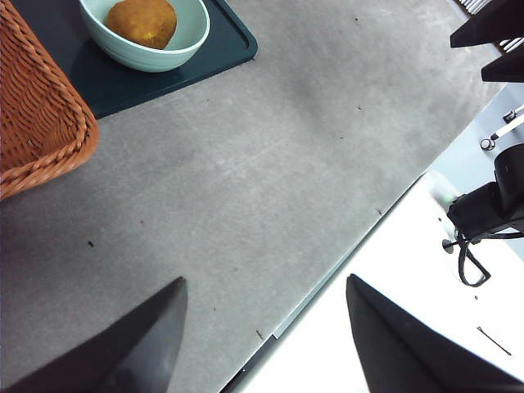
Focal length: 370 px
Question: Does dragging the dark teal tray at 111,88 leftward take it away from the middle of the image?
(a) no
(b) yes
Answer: b

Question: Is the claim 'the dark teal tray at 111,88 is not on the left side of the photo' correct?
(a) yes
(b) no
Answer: b

